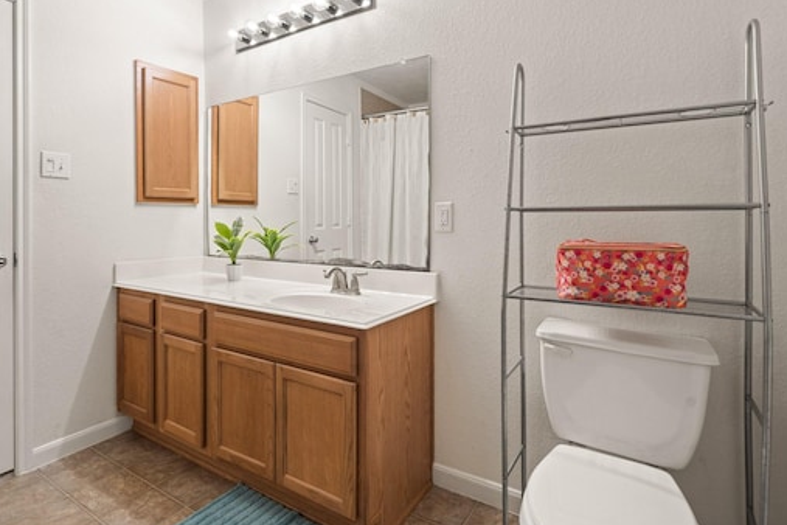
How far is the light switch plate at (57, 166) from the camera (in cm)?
203.9
